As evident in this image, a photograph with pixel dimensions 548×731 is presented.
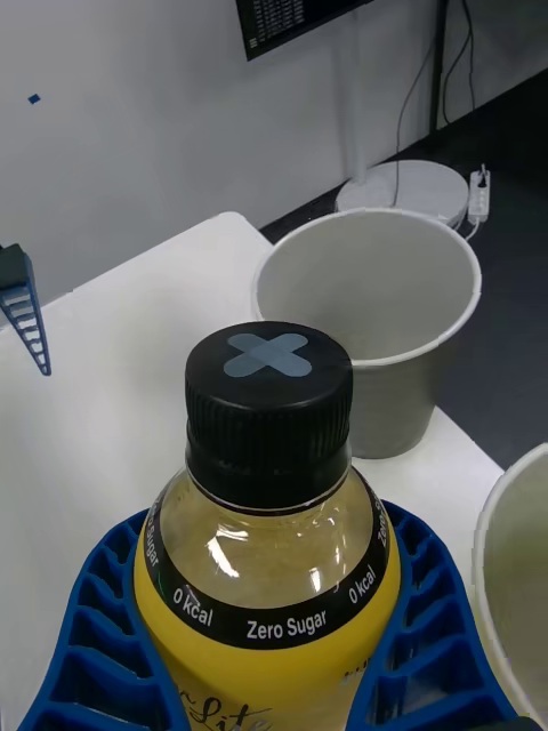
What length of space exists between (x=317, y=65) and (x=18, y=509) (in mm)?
1852

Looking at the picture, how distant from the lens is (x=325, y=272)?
0.518m

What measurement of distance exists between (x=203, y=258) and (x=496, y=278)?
1.249m

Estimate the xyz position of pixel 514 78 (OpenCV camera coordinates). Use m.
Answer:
(1.281, -1.524, 2.321)

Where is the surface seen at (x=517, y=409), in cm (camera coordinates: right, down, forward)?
(73.8, 11.9, 132.5)

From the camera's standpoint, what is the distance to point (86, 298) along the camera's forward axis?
0.866m

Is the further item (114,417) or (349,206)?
(349,206)

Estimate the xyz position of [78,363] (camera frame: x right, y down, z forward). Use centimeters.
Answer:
(-32.5, -1.0, 76.0)

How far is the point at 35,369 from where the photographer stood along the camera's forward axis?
77.3 cm

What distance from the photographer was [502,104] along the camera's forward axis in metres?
2.348

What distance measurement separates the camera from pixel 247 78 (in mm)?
1623

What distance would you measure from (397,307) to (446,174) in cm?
180.1

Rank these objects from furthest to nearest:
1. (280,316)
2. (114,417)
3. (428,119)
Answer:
(428,119)
(114,417)
(280,316)

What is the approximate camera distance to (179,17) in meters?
1.395

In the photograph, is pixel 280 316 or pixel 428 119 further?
pixel 428 119

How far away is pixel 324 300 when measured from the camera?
0.544 meters

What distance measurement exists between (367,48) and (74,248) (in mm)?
1411

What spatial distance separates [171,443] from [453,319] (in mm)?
397

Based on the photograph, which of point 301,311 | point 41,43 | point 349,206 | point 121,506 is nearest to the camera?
point 301,311

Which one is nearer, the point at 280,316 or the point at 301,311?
the point at 280,316

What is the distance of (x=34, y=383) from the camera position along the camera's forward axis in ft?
2.468

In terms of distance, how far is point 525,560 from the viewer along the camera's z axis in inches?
13.47

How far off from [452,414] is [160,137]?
1373 mm
